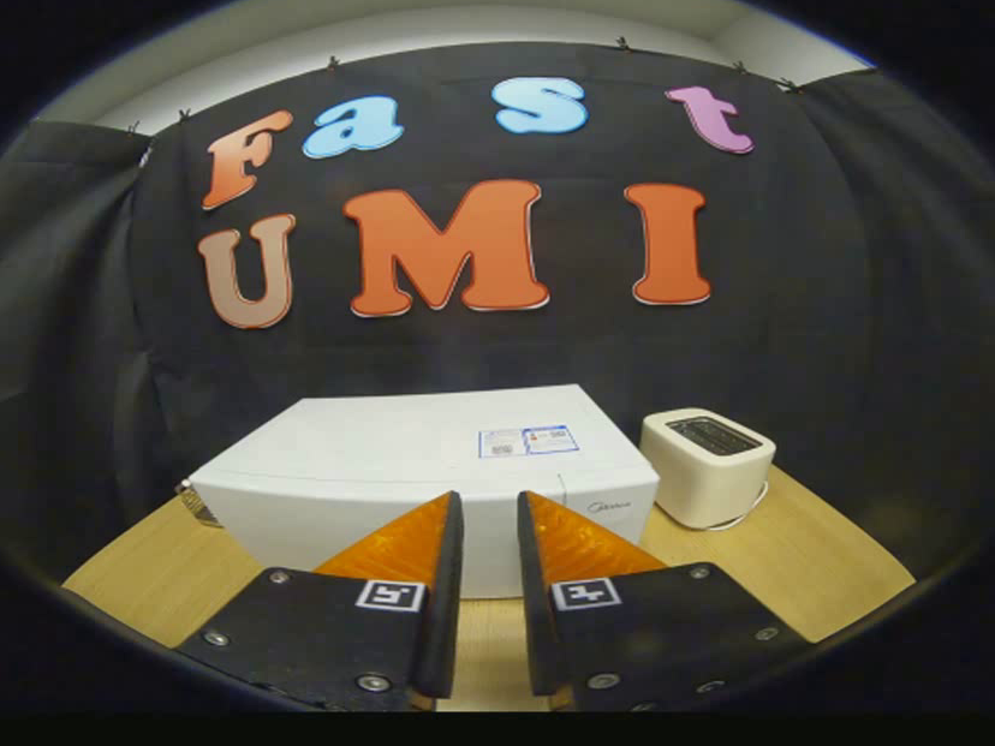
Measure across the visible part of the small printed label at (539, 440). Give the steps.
Actual size ~ 9.2 cm
Opposite edges: (481, 445), (575, 438)
Size in the image = sqrt((575 - 481)**2 + (445 - 438)**2) = 94 px
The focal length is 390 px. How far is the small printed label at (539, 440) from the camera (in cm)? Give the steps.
Distance = focal length * actual size / size in the image = 390 * 9.2 / 94 = 38.2 cm
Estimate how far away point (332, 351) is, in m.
0.804
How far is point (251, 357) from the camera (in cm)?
82.7
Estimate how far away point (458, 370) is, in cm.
78.8
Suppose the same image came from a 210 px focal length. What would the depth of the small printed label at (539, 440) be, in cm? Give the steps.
Distance = focal length * actual size / size in the image = 210 * 9.2 / 94 = 20.6 cm
